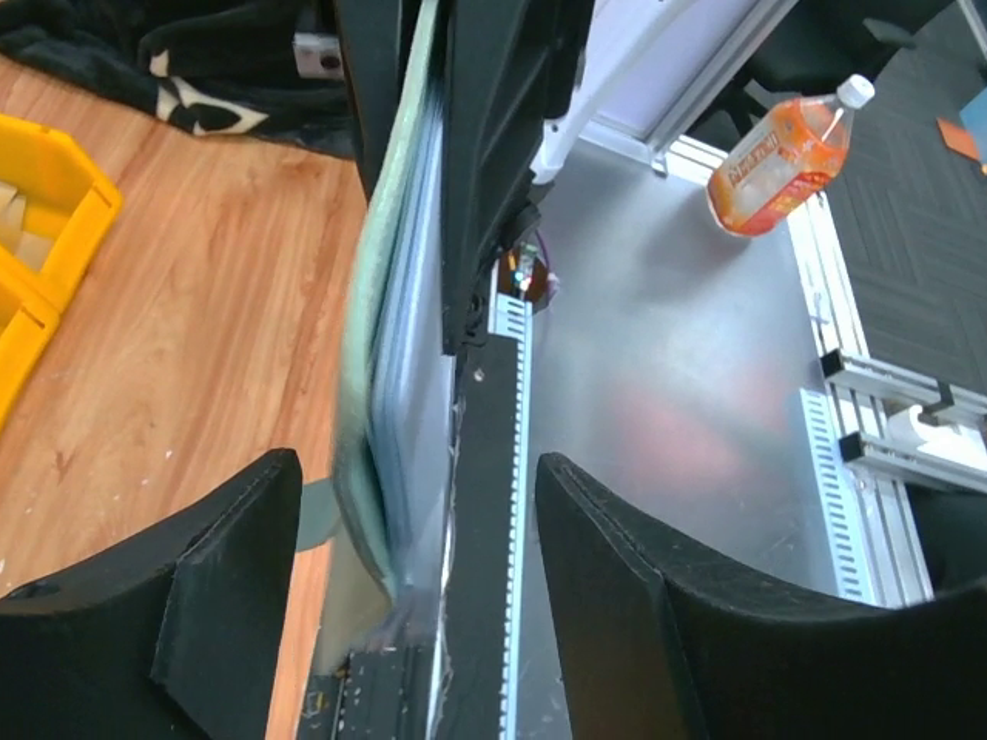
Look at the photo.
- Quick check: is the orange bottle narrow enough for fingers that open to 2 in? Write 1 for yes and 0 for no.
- 0
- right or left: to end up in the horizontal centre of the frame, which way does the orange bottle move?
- left
